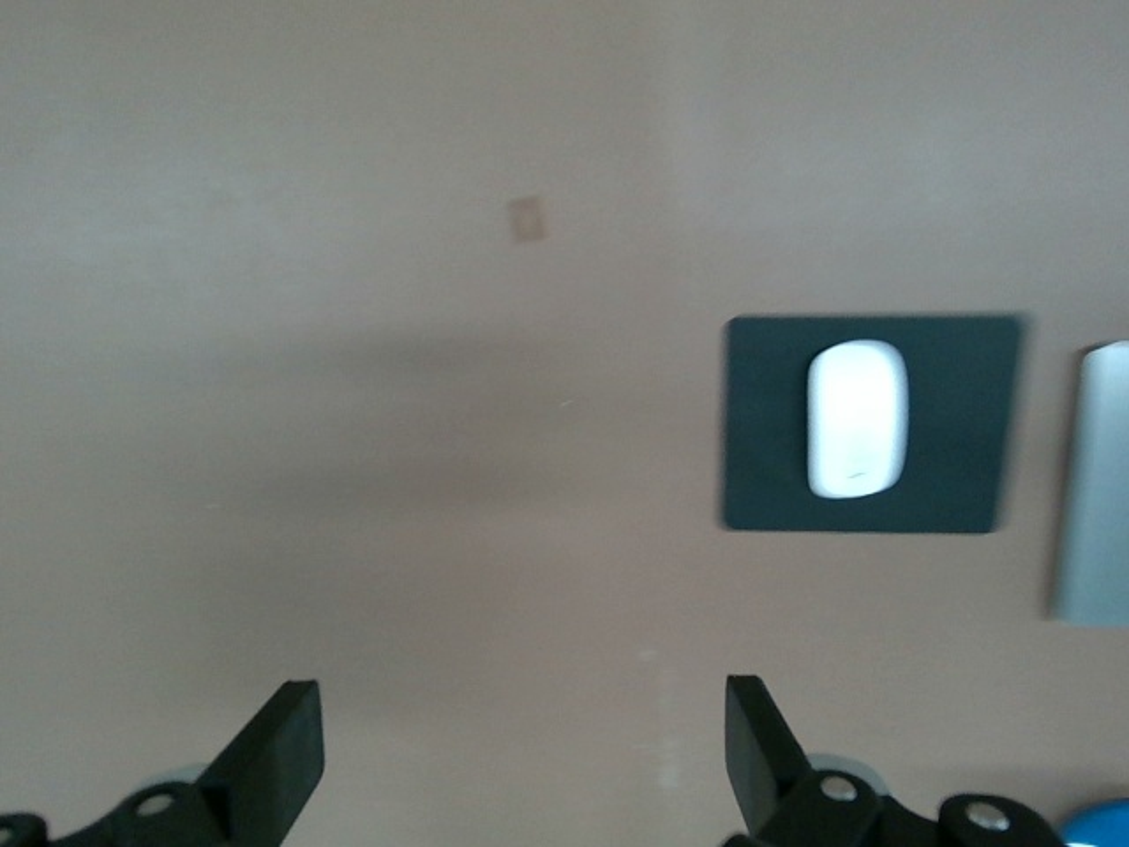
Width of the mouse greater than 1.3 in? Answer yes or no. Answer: yes
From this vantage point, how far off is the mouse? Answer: approx. 19.1 in
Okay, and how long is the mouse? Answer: approx. 4.5 in
